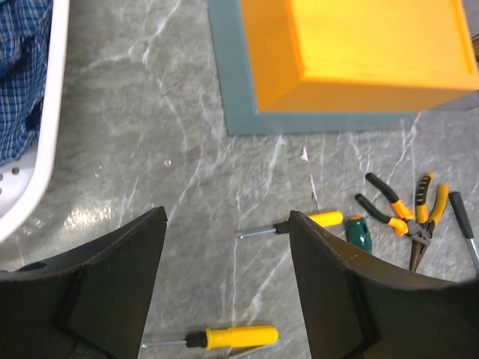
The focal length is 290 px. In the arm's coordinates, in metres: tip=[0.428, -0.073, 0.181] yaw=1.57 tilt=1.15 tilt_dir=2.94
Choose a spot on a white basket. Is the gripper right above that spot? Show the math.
White basket: at (25, 190)
Where the gripper would land: (167, 231)
Offset right in the picture ≈ -0.105 m
Offset up in the picture ≈ 0.017 m
Picture right, in the arm's axes = (cos(yaw), sin(yaw)) = (cos(1.57), sin(1.57)) = (0.001, 1.000)
Picture up, in the arm's axes = (-sin(yaw), cos(yaw)) = (-1.000, 0.001)
Move = offset right × picture right + offset up × picture up = -0.105 × (0.001, 1.000) + 0.017 × (-1.000, 0.001) = (-0.017, -0.105) m
Goal = tip + move = (0.428, -0.073) + (-0.017, -0.105) = (0.411, -0.178) m
Length of the move = √((-0.017)² + (-0.105)²) = 0.106 m
Lined up (within 0.02 m)? 0.106 ≥ 0.02, so no
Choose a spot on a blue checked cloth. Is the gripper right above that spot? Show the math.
Blue checked cloth: at (25, 19)
Where the gripper would land: (167, 231)
Offset right in the picture ≈ -0.131 m
Offset up in the picture ≈ 0.159 m
Picture right, in the arm's axes = (cos(yaw), sin(yaw)) = (cos(1.57), sin(1.57)) = (0.001, 1.000)
Picture up, in the arm's axes = (-sin(yaw), cos(yaw)) = (-1.000, 0.001)
Move = offset right × picture right + offset up × picture up = -0.131 × (0.001, 1.000) + 0.159 × (-1.000, 0.001) = (-0.159, -0.131) m
Goal = tip + move = (0.428, -0.073) + (-0.159, -0.131) = (0.269, -0.204) m
Length of the move = √((-0.159)² + (-0.131)²) = 0.206 m
Lined up (within 0.02 m)? 0.206 ≥ 0.02, so no
